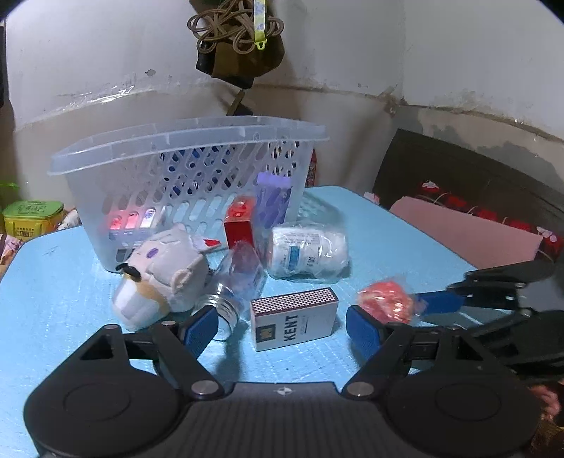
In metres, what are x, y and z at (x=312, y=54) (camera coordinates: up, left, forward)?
(0.819, -0.129, 0.872)

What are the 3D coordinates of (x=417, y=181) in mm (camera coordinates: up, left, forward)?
(306, -607, 1031)

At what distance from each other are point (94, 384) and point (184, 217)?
7.67 inches

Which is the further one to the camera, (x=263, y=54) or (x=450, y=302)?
(x=263, y=54)

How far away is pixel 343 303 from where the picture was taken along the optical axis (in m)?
0.215

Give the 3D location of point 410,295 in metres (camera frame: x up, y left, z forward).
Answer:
(-0.035, -0.099, 0.182)

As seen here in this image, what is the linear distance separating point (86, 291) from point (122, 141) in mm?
145

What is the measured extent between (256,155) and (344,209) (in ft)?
0.671

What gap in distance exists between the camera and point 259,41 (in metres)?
0.547

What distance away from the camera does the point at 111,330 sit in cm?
8.4

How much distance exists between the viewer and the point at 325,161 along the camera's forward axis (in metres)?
1.157

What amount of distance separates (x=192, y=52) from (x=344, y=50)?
657 mm

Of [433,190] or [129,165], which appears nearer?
[129,165]

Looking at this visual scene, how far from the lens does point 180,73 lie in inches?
29.16

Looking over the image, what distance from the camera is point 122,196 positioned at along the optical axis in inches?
7.34

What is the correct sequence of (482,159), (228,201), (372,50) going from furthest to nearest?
(372,50) → (482,159) → (228,201)

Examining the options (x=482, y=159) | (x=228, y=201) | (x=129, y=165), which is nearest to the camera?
(x=129, y=165)

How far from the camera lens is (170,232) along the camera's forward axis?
0.616 ft

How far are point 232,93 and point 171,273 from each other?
93.2cm

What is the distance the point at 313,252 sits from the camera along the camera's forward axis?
0.224 metres

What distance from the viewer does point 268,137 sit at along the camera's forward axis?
0.213 meters

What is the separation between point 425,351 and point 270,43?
85.8 centimetres
